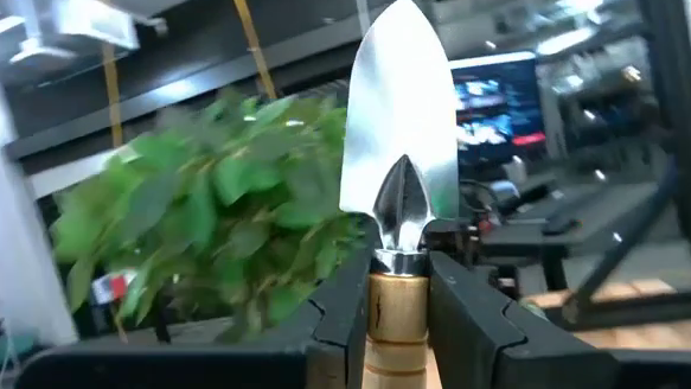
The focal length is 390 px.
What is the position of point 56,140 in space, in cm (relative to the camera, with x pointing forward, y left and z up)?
(404.2, 298.3, 55.5)

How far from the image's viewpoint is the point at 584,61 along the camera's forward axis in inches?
116.84

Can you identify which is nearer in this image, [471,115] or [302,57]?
[471,115]

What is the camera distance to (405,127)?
109 mm

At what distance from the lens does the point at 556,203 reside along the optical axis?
121.9cm

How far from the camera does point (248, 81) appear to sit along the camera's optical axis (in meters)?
3.562

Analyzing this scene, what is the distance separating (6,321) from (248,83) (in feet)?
11.354

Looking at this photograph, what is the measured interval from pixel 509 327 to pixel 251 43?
3.727 m

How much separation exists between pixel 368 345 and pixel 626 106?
3728mm

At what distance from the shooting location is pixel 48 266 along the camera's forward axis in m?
4.269

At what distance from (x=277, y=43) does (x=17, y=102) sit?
2896 mm

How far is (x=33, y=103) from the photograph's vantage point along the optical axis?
13.202 feet

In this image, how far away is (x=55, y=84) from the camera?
393.2 centimetres

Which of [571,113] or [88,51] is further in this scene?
[88,51]

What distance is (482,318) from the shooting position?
2.70 inches

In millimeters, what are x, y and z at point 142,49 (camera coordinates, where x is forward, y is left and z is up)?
(3680, 1905, 1366)

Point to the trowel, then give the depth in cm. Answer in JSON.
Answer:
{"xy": [400, 134], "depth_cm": 10.9}

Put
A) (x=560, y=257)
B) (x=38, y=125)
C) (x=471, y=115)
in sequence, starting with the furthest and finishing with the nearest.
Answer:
(x=38, y=125) > (x=471, y=115) > (x=560, y=257)
